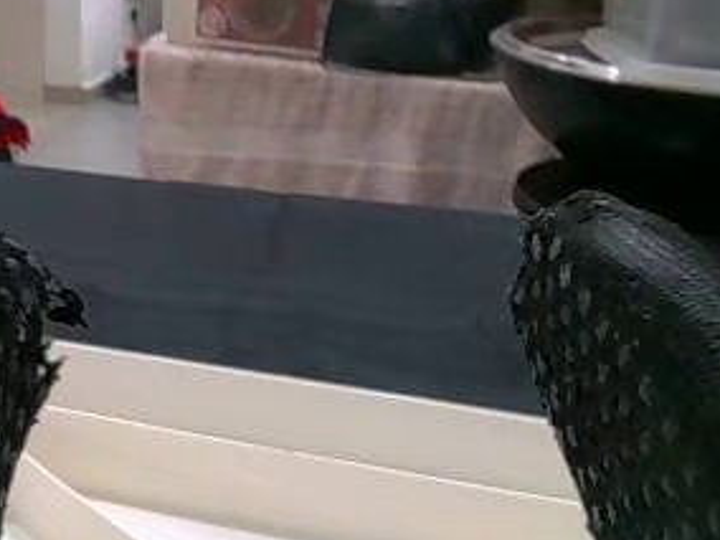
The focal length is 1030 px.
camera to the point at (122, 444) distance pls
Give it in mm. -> 365 mm
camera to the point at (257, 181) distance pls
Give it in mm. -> 1148 mm
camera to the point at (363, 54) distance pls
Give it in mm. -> 1074 mm
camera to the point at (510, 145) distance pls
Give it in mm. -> 1088 mm
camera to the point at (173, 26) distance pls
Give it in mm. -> 1115 mm
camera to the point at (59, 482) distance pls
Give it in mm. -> 331 mm
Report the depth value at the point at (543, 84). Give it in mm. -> 850 mm
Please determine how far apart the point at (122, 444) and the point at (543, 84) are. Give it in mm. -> 579 mm
